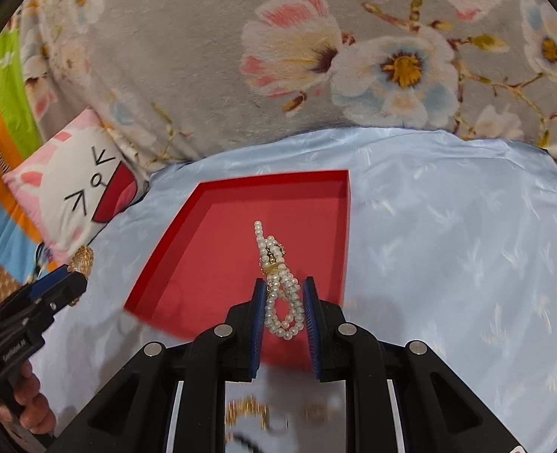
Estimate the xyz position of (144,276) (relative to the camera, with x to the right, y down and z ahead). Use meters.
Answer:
(-0.173, 0.063, 0.259)

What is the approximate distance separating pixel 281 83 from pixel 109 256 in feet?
1.543

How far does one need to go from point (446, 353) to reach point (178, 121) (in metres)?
0.586

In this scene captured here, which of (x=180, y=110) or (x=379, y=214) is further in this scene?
(x=180, y=110)

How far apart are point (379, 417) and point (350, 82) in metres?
0.397

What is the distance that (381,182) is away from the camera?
0.297 m

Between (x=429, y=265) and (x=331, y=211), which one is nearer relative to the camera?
(x=429, y=265)

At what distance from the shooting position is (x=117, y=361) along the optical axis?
0.219 m

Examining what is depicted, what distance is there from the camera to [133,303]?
237 millimetres

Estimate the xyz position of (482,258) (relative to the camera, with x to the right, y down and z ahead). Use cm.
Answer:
(22.1, 3.4, 17.7)

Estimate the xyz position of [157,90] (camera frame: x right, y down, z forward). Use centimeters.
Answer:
(-25.2, -28.0, 37.5)

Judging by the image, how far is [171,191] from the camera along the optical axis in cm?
44.4

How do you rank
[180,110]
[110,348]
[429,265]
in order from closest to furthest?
[429,265] → [110,348] → [180,110]

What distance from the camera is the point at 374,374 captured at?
0.177ft

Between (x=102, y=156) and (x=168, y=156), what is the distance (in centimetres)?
19.9

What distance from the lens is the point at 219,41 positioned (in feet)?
0.919

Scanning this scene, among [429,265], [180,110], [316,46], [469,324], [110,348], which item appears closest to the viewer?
[469,324]

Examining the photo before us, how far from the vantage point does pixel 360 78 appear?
297 millimetres

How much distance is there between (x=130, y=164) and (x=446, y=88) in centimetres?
77.0

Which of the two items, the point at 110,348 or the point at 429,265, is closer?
the point at 429,265

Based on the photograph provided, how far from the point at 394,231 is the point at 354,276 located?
3.03 inches

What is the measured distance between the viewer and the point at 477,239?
190 mm

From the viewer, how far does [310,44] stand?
26.6 centimetres
